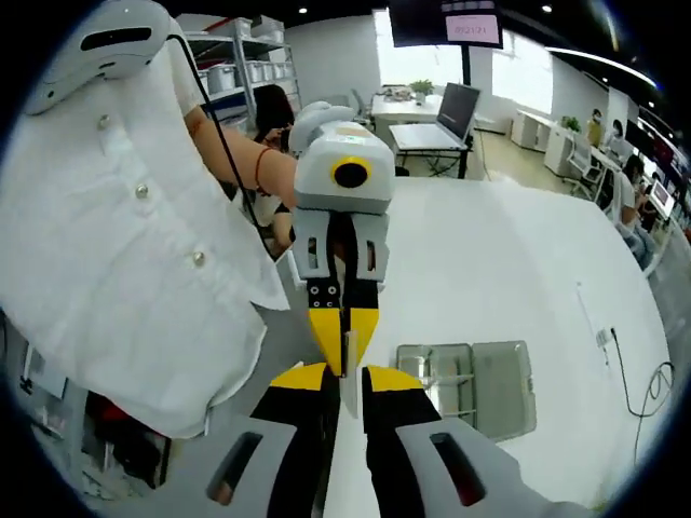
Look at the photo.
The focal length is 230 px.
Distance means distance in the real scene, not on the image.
The straight-line distance between the spot at [272, 210] and the spot at [232, 96] is 135.3 cm.
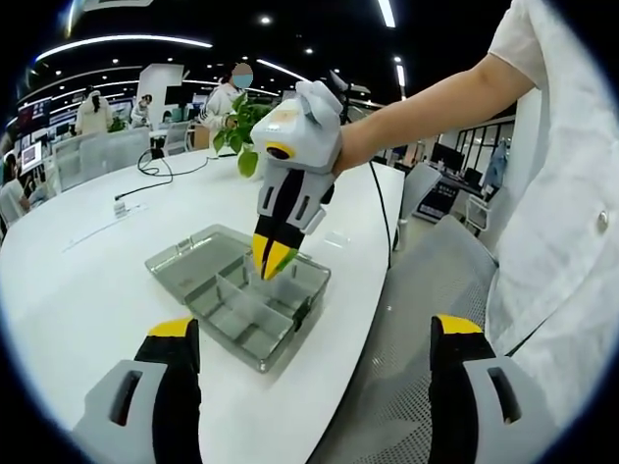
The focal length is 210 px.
The straight-line distance between the spot at [227, 138] and the spot at [336, 266] is 57.0 cm.
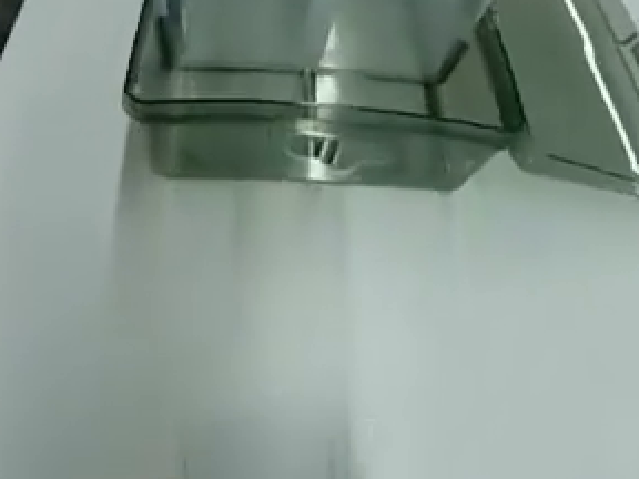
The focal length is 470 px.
The straight-line distance between the spot at [629, 25] and the spot at [371, 207] is 19.3 cm.
